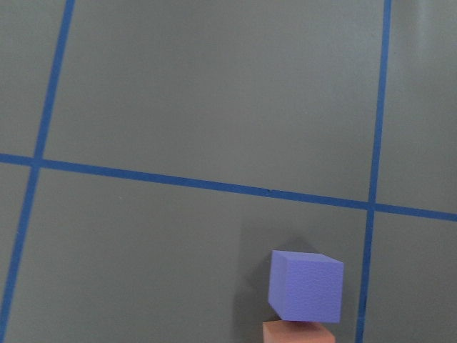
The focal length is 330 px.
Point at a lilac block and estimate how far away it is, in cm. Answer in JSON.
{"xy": [305, 291], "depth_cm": 33.7}
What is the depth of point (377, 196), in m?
0.424
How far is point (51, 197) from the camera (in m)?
0.374
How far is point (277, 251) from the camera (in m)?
0.388
